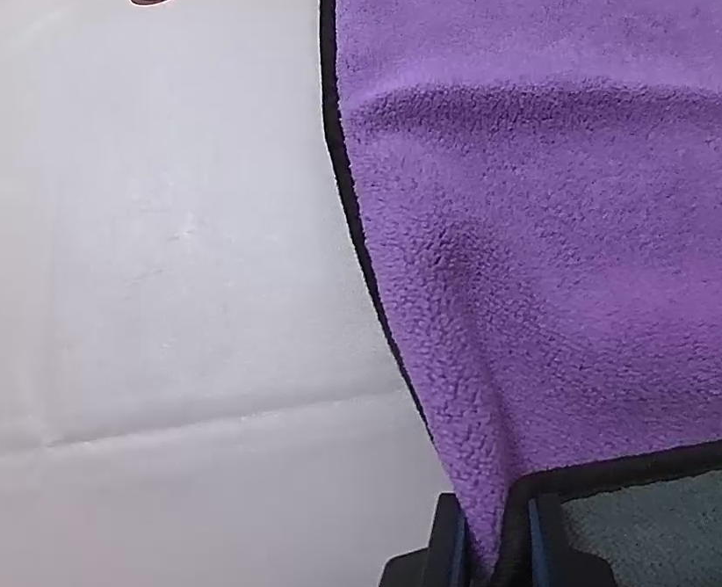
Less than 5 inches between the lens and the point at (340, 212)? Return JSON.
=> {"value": false}
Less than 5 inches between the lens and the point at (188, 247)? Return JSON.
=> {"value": false}
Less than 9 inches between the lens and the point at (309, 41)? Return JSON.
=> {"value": true}
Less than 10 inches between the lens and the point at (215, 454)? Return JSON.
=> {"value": true}
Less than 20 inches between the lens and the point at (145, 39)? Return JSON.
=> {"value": true}
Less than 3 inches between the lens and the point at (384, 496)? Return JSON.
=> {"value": false}
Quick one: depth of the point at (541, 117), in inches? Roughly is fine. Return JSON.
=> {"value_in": 6}
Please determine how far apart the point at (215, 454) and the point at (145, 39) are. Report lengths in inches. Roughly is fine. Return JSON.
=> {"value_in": 7}
